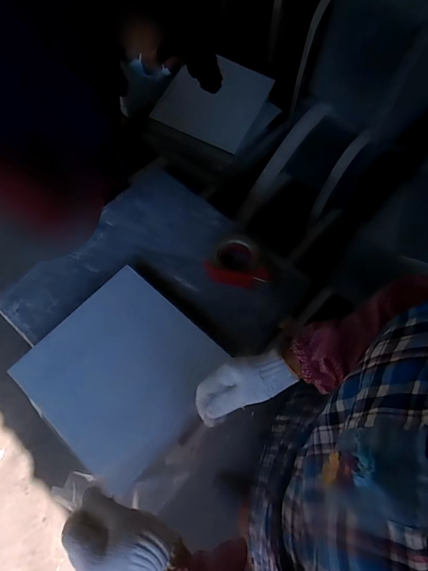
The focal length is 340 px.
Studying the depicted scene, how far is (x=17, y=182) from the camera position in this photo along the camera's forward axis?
140.1 cm

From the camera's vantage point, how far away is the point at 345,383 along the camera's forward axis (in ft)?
0.98

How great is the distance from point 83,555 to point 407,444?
335mm

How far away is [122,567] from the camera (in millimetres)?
340

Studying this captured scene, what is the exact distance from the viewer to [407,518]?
174 mm

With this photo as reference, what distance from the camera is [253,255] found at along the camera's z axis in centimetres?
76.9

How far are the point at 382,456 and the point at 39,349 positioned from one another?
67.1 cm

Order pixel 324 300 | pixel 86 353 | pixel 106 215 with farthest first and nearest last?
pixel 324 300, pixel 106 215, pixel 86 353

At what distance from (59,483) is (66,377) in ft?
2.36

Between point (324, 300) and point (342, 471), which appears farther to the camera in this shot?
point (324, 300)

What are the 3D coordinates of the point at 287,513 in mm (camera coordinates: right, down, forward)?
(91, 281, 417)

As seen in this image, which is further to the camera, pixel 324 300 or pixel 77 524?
pixel 324 300

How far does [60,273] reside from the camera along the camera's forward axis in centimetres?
81.1

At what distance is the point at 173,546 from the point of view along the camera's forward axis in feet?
1.16

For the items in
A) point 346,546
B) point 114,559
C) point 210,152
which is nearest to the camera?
point 346,546

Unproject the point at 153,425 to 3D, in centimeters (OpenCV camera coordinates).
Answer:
(-13.0, 30.5, 75.0)

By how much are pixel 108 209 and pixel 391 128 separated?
3.131 ft

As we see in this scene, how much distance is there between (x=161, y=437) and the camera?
74.7cm

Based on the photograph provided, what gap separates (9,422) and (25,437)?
0.08 meters

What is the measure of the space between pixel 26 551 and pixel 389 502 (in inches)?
54.18

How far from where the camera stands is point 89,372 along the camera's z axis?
0.73 m

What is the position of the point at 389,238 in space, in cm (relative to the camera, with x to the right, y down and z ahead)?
(57.1, -15.4, 110.6)
